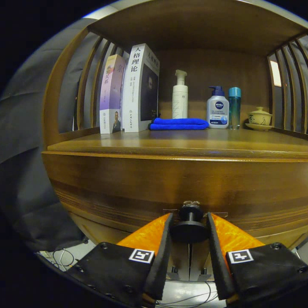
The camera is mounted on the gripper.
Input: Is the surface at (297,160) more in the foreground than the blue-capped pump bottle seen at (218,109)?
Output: yes
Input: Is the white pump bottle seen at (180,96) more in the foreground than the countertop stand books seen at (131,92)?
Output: no
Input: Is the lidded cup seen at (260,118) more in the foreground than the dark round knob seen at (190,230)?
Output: no
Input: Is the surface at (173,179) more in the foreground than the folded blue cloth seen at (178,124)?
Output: yes
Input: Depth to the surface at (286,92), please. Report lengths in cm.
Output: around 22.8 cm
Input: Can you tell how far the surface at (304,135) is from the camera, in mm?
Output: around 177 mm
